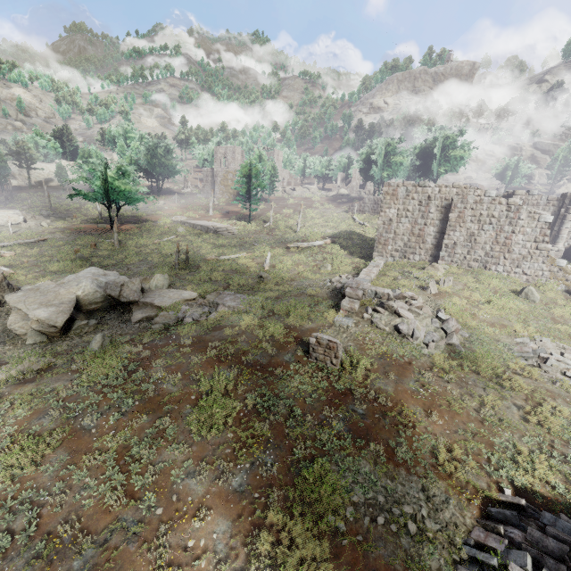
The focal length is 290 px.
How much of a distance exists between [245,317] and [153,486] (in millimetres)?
8462

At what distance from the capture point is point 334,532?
679 cm

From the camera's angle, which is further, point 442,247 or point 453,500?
point 442,247

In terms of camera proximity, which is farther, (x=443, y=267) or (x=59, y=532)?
(x=443, y=267)

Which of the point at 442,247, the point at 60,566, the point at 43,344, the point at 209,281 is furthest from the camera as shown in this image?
the point at 442,247

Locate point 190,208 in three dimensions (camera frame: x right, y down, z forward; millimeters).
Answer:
(-18814, -15281, 56531)

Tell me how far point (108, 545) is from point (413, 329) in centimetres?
1259

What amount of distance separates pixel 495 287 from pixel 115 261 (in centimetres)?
3203

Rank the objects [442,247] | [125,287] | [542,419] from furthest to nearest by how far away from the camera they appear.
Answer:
[442,247]
[125,287]
[542,419]

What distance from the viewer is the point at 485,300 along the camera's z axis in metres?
17.2

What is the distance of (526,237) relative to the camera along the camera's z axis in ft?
65.8

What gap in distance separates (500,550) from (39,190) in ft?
354

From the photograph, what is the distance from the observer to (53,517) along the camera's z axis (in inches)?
265

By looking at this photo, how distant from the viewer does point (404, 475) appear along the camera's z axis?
8.05m

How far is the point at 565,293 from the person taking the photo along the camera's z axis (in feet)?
64.7

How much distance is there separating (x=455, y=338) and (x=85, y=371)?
50.9 ft

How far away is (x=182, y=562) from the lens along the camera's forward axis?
6.16 meters

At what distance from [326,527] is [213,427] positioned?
3.94 meters

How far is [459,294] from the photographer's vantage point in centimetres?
1742

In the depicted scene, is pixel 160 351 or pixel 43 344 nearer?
pixel 160 351

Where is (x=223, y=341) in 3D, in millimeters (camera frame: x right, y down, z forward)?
(-2759, 2481, 12703)

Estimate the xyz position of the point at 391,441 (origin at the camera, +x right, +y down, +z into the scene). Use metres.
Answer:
(3.29, 4.85, 8.89)

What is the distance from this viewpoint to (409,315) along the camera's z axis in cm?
1380
